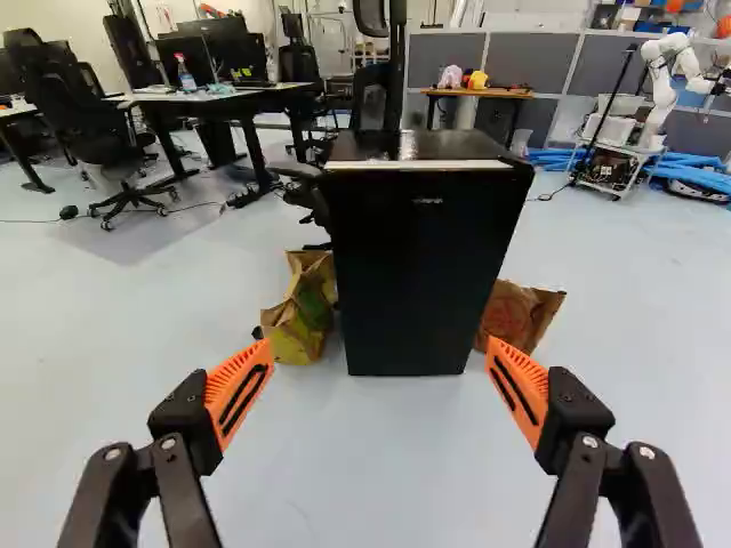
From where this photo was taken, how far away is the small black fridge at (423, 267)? 742 mm
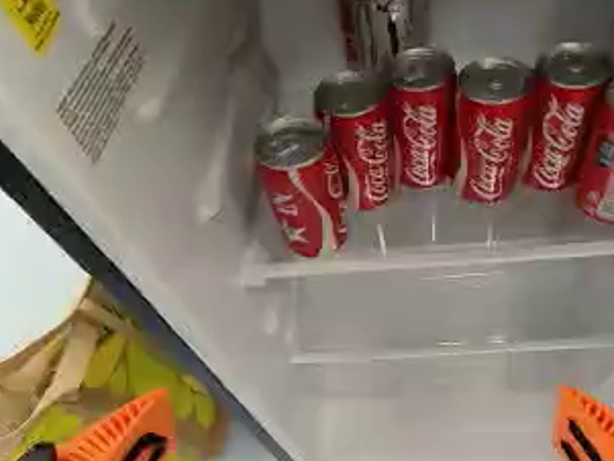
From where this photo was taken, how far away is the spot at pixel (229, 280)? 390 mm
